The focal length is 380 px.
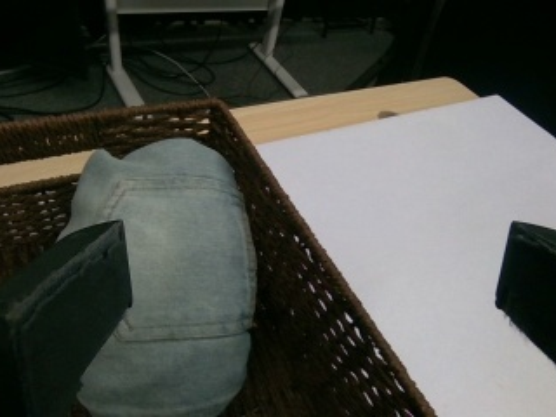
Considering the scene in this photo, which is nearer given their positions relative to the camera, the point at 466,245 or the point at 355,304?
the point at 355,304

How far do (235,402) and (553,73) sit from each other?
48.41 inches

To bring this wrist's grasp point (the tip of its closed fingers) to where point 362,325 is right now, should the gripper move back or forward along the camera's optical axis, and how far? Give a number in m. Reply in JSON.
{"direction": "forward", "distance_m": 0.076}

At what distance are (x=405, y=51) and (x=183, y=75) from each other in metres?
0.97

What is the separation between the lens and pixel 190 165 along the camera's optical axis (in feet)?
0.81

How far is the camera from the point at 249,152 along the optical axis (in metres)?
0.26

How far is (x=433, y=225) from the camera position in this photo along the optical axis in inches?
16.69

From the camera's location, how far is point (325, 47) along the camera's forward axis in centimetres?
221.3

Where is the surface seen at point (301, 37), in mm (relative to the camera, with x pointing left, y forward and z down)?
(-139, 2235, -1017)

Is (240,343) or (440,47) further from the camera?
(440,47)

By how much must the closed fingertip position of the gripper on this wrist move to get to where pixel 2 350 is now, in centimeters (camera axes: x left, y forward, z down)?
(4.8, -6.1, 1.2)

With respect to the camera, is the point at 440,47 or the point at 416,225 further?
the point at 440,47

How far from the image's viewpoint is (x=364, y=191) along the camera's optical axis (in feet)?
1.43

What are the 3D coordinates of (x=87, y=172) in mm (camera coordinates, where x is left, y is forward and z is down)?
(125, 247, -23)

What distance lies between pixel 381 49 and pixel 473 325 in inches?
92.80

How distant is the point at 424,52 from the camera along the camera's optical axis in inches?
58.72

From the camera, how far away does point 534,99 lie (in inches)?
42.95

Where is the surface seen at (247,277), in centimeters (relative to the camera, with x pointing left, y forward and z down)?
(2.0, 24.7, 4.5)

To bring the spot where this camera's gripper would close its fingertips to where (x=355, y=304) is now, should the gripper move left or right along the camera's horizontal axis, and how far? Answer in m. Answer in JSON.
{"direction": "right", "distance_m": 0.029}

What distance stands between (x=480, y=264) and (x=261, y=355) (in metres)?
0.26

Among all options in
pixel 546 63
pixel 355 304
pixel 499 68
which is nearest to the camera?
pixel 355 304

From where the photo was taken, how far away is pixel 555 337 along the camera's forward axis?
2.88 inches

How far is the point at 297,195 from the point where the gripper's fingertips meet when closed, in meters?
0.30

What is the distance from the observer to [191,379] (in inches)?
8.37

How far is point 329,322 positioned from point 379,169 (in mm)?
293

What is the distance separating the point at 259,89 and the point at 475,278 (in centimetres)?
154.5

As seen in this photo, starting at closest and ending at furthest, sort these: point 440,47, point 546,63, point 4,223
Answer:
point 4,223 < point 546,63 < point 440,47
